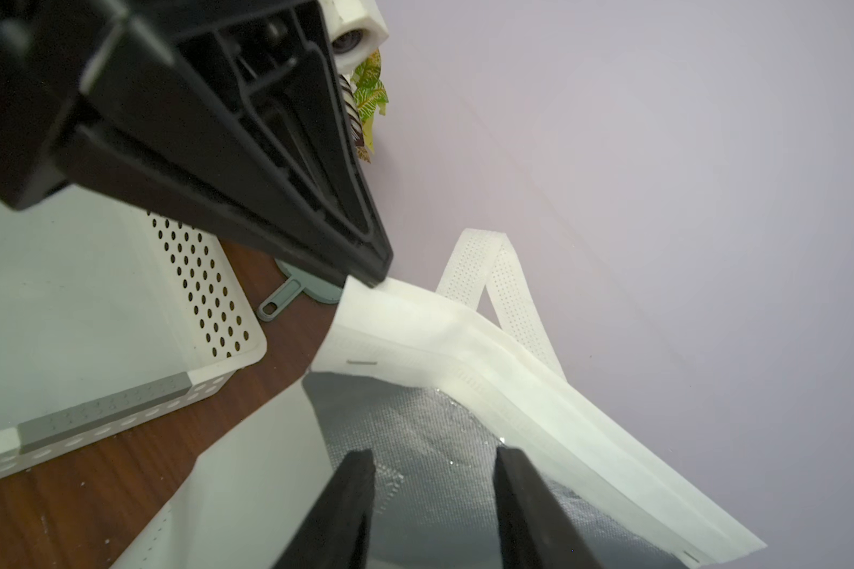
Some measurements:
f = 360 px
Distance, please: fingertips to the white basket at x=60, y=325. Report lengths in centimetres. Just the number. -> 36.5
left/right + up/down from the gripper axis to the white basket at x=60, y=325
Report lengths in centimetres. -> 30.2 to the left / 8.9 down
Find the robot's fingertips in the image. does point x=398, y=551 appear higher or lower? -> lower
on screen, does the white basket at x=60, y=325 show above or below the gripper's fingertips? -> above
